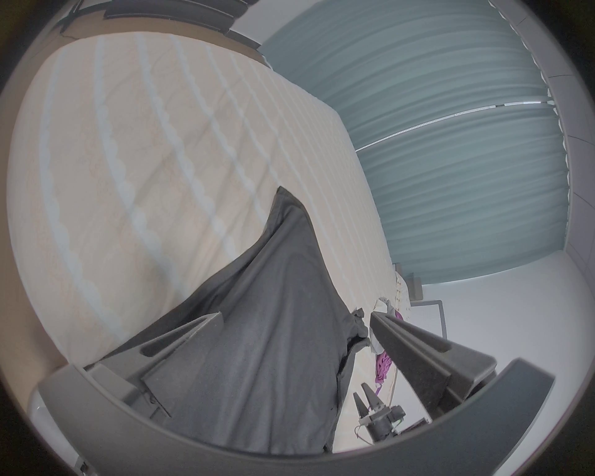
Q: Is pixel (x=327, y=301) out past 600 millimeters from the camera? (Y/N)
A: N
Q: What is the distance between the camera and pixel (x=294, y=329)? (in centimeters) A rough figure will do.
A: about 25 centimeters
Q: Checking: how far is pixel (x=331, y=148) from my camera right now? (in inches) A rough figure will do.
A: about 24 inches
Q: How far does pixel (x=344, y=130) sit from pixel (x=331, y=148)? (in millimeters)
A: about 583 millimeters
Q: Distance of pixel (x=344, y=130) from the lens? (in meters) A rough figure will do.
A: about 0.99 meters
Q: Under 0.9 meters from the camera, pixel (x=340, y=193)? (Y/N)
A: Y
